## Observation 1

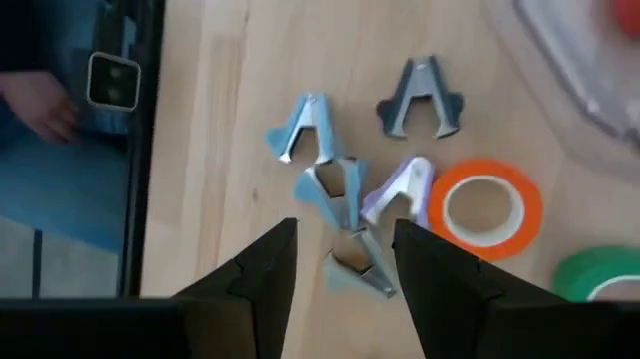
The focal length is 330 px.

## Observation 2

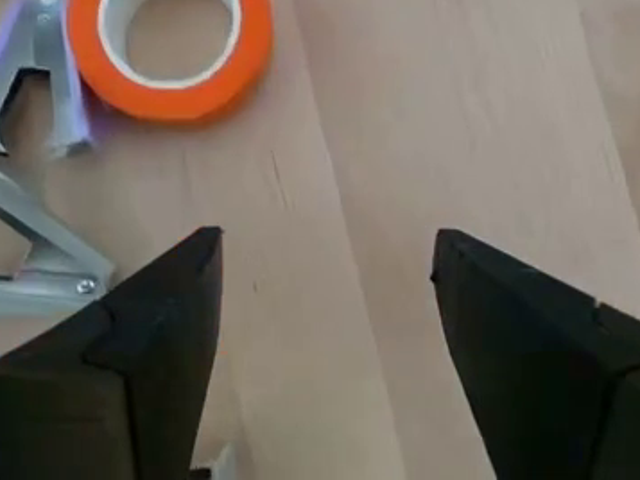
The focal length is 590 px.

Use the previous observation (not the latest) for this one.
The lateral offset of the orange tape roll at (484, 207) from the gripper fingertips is 101 mm to the right.
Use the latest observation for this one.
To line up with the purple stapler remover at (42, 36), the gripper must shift left.
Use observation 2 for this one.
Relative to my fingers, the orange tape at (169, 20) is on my left.
